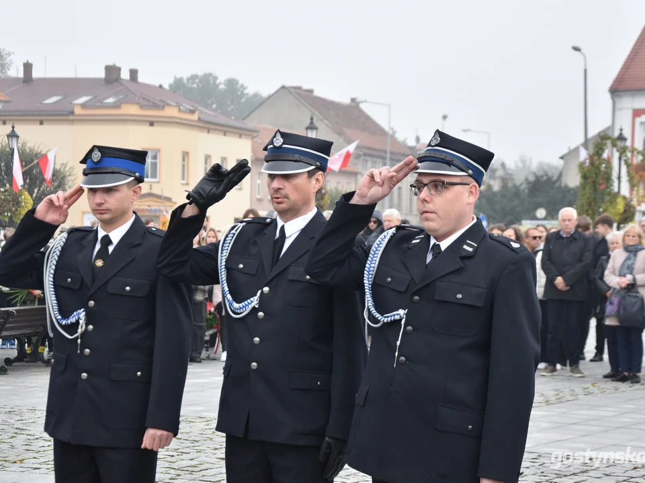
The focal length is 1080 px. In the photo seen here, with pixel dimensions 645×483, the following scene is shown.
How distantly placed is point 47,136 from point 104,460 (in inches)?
2269

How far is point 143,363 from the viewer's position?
4.95m

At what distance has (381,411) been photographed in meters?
4.28

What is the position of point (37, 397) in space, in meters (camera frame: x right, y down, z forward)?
(-3.08, 1.68, 11.70)

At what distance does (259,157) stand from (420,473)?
65216 mm

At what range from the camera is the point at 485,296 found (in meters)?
4.20

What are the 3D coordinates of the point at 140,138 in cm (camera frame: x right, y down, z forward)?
(-997, -566, 5955)

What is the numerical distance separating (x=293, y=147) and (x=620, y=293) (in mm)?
10069

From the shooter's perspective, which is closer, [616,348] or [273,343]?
[273,343]

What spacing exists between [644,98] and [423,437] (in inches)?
2110

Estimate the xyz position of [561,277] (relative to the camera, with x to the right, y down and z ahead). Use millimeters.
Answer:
(3107, 468, 14105)

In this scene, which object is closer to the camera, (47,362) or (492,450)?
(492,450)

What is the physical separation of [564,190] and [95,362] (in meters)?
56.8

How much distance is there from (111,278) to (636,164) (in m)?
42.7

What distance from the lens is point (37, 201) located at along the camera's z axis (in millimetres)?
41329

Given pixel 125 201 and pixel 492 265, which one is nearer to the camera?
pixel 492 265

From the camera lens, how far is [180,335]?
489 centimetres

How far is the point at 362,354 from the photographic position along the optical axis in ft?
15.5

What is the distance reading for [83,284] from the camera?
16.7 ft

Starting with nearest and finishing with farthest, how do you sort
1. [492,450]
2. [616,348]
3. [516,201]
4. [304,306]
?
[492,450] → [304,306] → [616,348] → [516,201]

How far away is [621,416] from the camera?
35.6 feet

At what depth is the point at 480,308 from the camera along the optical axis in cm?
420

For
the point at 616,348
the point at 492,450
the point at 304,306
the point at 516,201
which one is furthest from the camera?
the point at 516,201
